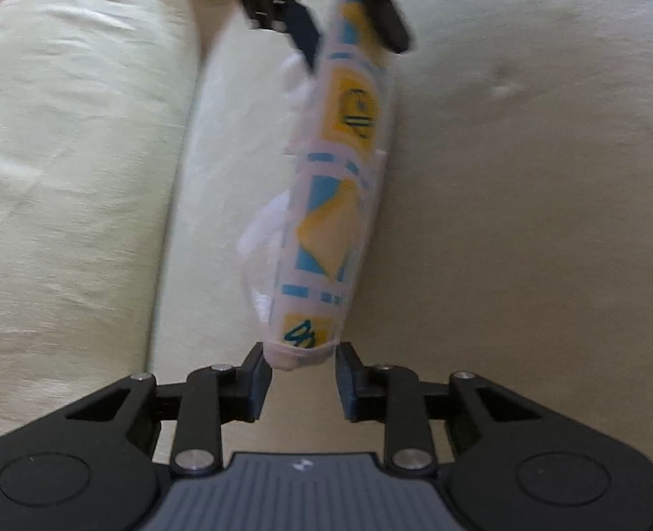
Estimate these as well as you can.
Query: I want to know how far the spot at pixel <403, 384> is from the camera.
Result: Its depth is about 9.3 cm.
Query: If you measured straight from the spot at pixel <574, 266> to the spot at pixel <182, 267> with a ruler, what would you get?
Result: 35.3 cm or so.
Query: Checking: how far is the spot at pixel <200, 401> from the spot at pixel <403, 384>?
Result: Best guess: 5.2 cm.
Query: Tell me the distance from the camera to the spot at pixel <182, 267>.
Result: About 37.4 cm from the camera.
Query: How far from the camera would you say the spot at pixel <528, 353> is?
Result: Its depth is about 13.8 cm.
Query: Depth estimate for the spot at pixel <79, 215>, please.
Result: Maybe 36.2 cm.
